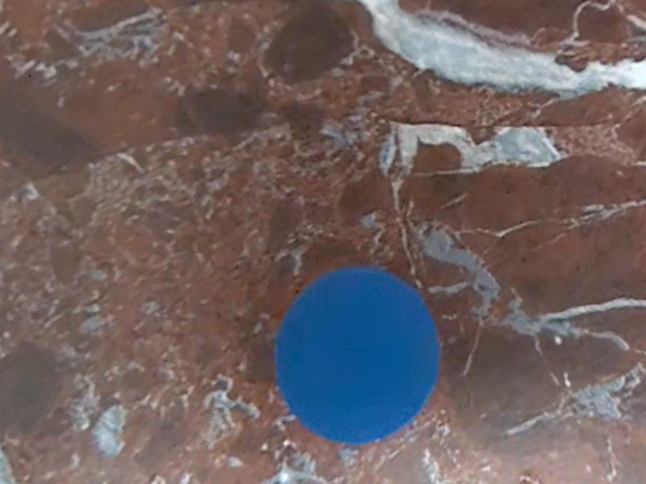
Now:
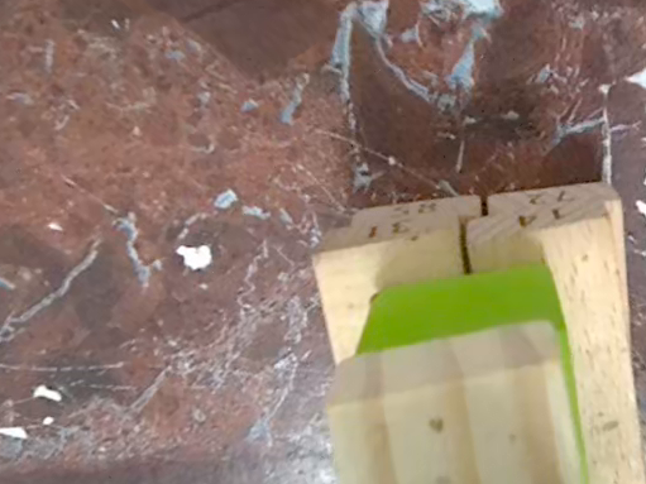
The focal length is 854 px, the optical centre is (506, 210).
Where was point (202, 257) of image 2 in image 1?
out of view
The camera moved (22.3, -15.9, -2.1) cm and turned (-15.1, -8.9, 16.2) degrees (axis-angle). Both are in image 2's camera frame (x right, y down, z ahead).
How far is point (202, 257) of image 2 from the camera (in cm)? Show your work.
In image 1: out of view, so can't triangulate
Depth ≈ 17.0 cm
